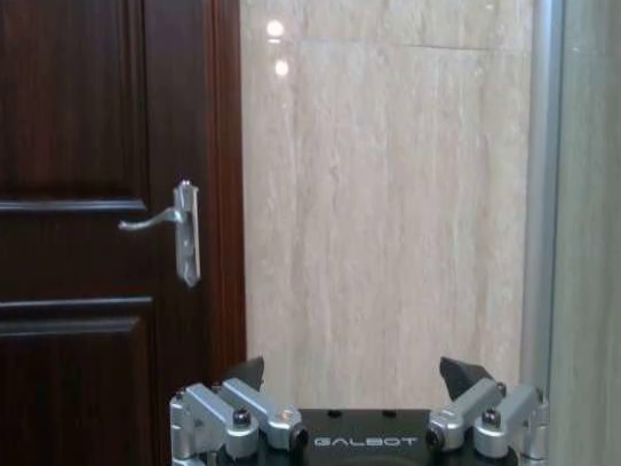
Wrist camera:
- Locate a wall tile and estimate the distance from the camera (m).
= (273, 50), 0.610 meters
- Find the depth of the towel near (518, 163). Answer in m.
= Not visible
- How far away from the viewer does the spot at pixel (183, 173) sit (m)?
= 0.709
